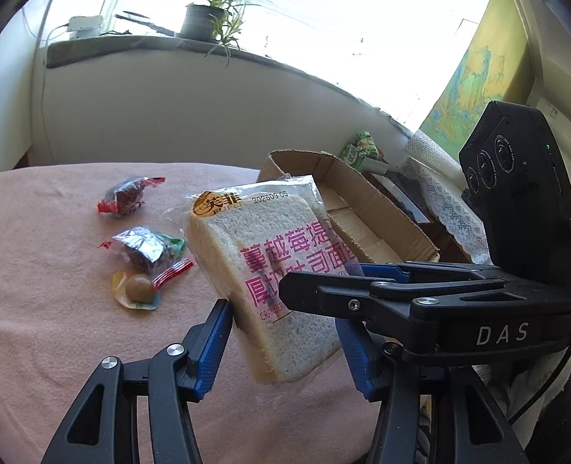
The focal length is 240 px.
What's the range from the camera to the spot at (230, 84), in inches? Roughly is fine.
about 23 in
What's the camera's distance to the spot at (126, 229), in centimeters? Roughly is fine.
about 21 cm
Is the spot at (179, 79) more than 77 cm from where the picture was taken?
no
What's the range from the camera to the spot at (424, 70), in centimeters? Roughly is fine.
about 148 cm
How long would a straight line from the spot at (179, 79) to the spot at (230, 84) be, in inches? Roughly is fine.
about 6 in
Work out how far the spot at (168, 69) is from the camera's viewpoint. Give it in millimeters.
about 468 mm
